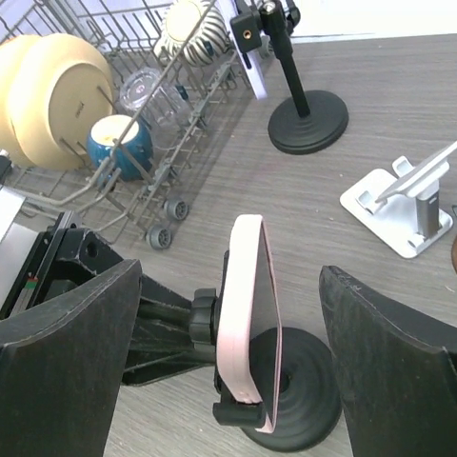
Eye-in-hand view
1. Which direction and how far sideways to align the fingertips with the pink phone at column 248, row 315? Roughly is fine. Answer in a sentence.
The arm's lateral step to align the jaws with the pink phone at column 248, row 315 is 8 mm right.
